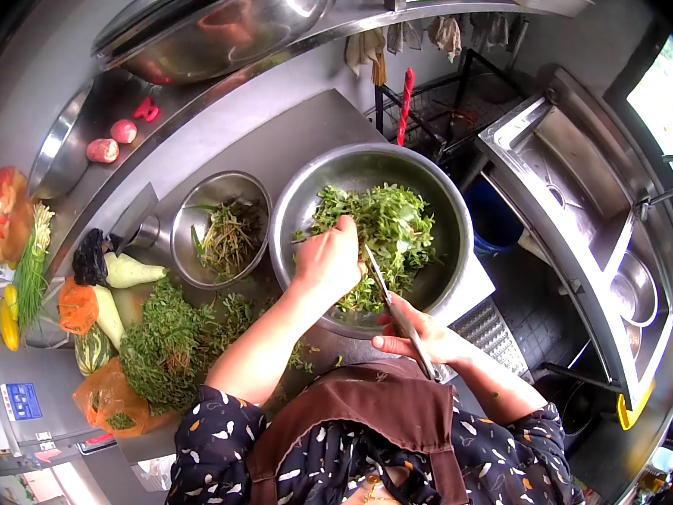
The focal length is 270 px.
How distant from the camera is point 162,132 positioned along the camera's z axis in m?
0.278

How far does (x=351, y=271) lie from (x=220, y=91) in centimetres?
30.3

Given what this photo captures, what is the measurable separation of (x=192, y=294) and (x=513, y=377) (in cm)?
76.6

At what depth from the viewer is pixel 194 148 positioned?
0.645m

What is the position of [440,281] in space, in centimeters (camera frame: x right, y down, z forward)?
(20.6, 5.6, 49.4)

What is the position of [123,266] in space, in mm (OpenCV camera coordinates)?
(-641, 33, 605)

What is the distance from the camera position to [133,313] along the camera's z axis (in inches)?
27.43

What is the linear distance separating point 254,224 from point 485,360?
1.864ft

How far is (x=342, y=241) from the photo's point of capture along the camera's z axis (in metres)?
0.323

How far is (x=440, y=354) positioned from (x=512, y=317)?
4.329 feet

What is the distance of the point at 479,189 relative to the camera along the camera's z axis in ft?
3.068

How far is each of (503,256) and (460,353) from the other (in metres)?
1.107

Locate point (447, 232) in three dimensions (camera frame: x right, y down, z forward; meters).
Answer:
(0.234, -0.043, 0.524)

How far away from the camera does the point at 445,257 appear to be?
53.1 cm

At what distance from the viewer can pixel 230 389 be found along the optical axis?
10.25 inches

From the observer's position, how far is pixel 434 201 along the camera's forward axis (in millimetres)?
555

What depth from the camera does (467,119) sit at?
0.891 metres

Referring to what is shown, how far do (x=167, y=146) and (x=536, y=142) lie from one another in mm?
1326
